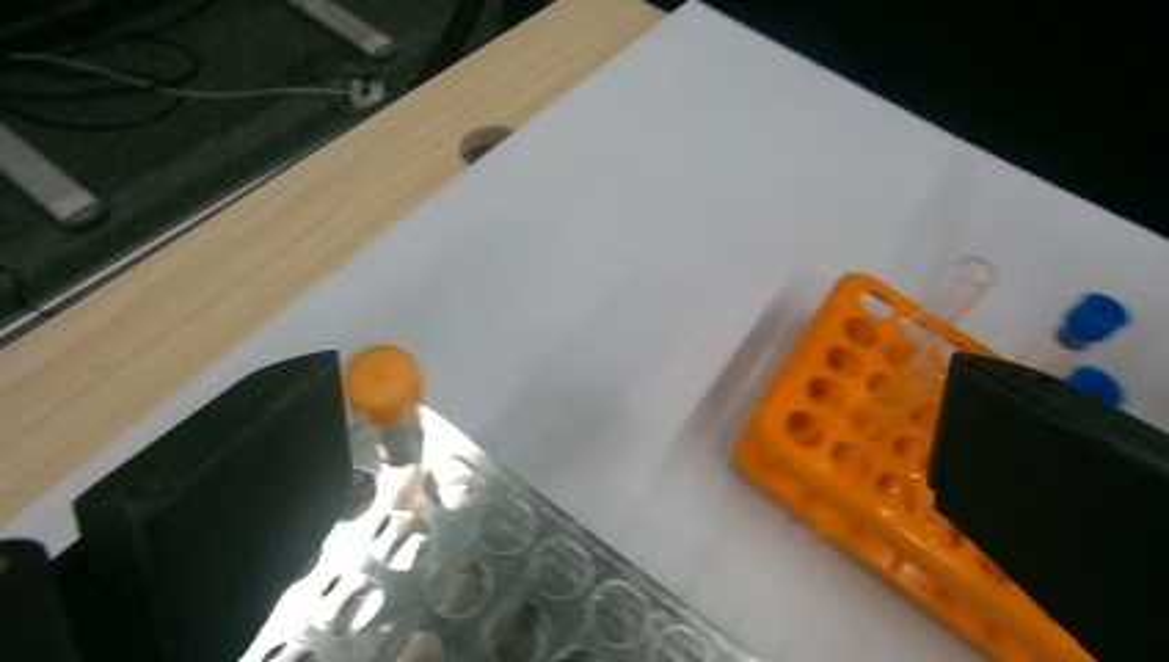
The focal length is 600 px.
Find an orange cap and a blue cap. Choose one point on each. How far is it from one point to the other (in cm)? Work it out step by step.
Orange cap: pixel (384, 376), depth ≈ 16.1 cm
Blue cap: pixel (1098, 315), depth ≈ 21.5 cm
Offset across the image ≈ 24.1 cm
Depth offset = 21.5 - 16.1 = 5.4 cm
Total distance = √(offset across the image² + depth offset²) = √(24.1² + 5.4²) = 24.7 cm
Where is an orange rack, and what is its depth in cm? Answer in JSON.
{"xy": [834, 445], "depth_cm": 26.3}
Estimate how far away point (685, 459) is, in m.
0.30
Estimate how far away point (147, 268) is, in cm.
33.6
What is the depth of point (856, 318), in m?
0.30
